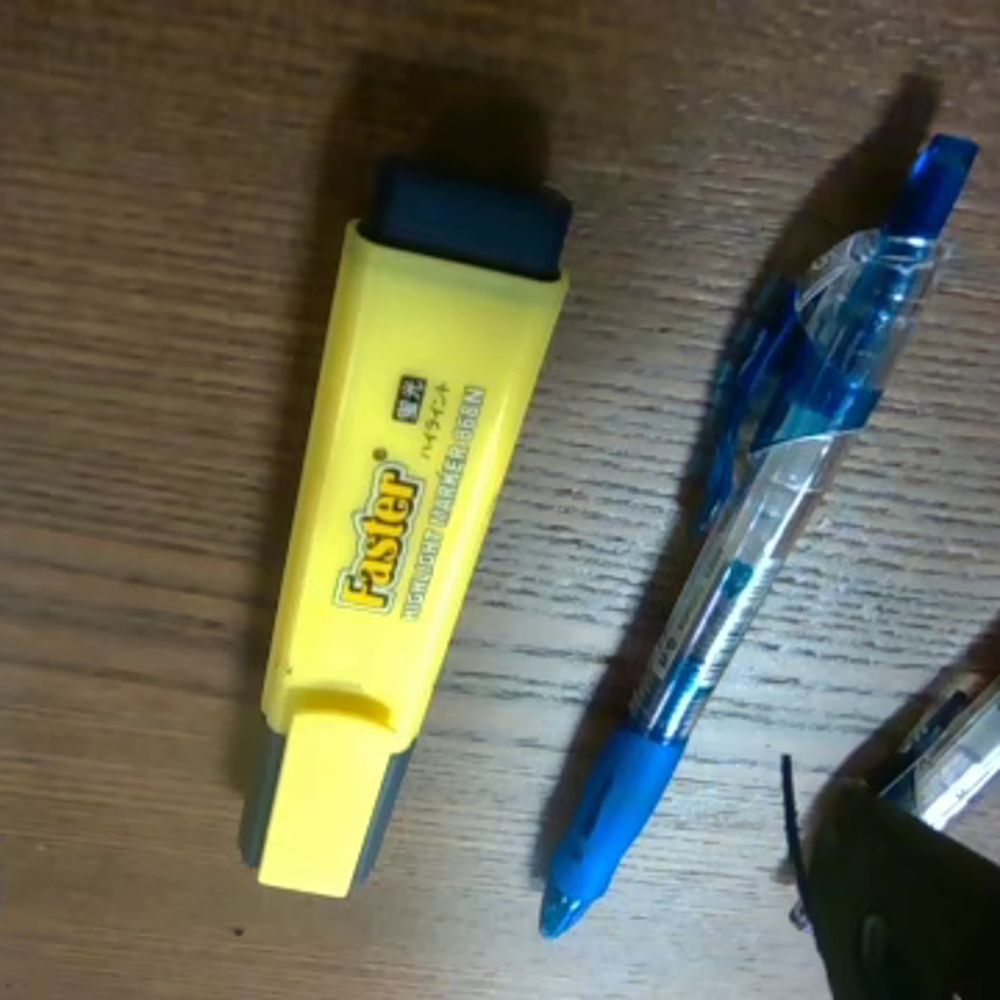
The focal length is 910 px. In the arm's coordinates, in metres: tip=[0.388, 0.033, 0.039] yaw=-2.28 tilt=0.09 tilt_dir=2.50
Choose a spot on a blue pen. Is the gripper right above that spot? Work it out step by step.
Blue pen: pixel (737, 556)
Where the gripper would land: (395, 627)
Offset right in the picture ≈ 0.048 m
Offset up in the picture ≈ 0.009 m
Picture right, in the arm's axes = (cos(yaw), sin(yaw)) = (cos(-2.28), sin(-2.28)) = (-0.651, -0.759)
Picture up, in the arm's axes = (-sin(yaw), cos(yaw)) = (0.759, -0.651)
Move = offset right · picture right + offset up · picture up = 0.048 · (-0.651, -0.759) + 0.009 · (0.759, -0.651) = (-0.024, -0.042) m
Goal = tip + move = (0.388, 0.033) + (-0.024, -0.042) = (0.364, -0.009) m
Length of the move = √((-0.024)² + (-0.042)²) = 0.048 m
Lined up (within 0.02 m)? 0.048 ≥ 0.02, so no
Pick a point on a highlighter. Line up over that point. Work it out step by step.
Highlighter: pixel (406, 515)
Where the gripper would land: (395, 627)
Offset right in the picture ≈ 0.001 m
Offset up in the picture ≈ 0.018 m
Picture right, in the arm's axes = (cos(yaw), sin(yaw)) = (cos(-2.28), sin(-2.28)) = (-0.651, -0.759)
Picture up, in the arm's axes = (-sin(yaw), cos(yaw)) = (0.759, -0.651)
Move = offset right · picture right + offset up · picture up = 0.001 · (-0.651, -0.759) + 0.018 · (0.759, -0.651) = (0.013, -0.012) m
Goal = tip + move = (0.388, 0.033) + (0.013, -0.012) = (0.401, 0.021) m
Length of the move = √(0.013² + (-0.012)²) = 0.018 m
Lined up already (within 0.02 m)? 0.018 < 0.02, so yes
